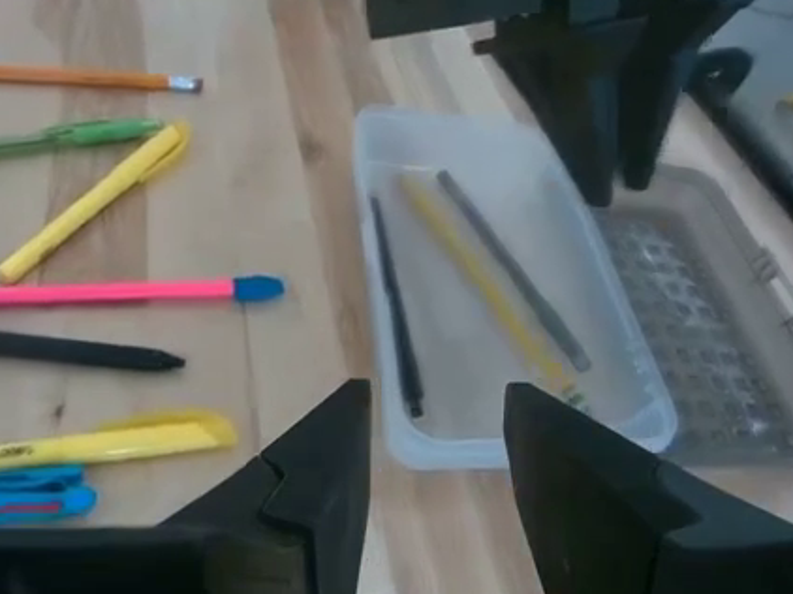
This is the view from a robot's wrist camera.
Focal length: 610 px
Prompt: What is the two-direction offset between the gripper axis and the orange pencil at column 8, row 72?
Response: Left 8.7 in / up 2.2 in

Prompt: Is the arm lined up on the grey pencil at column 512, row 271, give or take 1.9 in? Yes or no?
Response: No

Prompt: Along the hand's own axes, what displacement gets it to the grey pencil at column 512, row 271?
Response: Right 2.4 in / down 2.1 in / forward 9.3 in

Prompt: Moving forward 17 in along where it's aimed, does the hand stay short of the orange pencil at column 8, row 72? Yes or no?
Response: No

